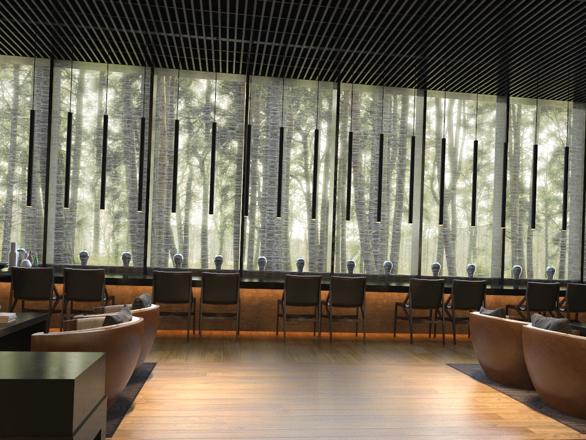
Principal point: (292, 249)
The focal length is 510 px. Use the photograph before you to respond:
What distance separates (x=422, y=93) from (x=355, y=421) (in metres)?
6.76

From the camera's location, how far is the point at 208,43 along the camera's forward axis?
7542 mm

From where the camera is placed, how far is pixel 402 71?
307 inches

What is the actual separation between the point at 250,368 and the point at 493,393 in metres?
2.11

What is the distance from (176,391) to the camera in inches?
153

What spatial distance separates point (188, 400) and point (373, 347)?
117 inches

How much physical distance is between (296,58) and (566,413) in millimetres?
5912

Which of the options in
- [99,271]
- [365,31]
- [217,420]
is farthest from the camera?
[365,31]

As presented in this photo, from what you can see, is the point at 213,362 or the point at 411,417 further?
the point at 213,362

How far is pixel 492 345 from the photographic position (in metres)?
4.39

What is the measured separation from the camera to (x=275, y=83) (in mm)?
8527

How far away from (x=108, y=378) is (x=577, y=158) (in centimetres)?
900

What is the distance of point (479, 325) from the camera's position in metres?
4.49

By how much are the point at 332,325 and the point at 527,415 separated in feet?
12.1

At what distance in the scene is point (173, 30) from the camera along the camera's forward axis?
668 cm

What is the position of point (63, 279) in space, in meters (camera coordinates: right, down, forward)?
(-2.87, 0.36, 6.32)

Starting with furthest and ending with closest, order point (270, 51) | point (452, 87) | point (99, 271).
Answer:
point (452, 87), point (270, 51), point (99, 271)

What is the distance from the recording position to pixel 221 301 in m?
6.20

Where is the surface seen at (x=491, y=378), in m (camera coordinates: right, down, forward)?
(1.80, 1.16, 4.59)

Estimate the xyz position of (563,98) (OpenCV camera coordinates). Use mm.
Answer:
(4670, -2619, 8750)

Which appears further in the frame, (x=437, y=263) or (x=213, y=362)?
(x=437, y=263)

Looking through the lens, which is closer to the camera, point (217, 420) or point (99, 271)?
point (217, 420)

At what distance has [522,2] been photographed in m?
5.56
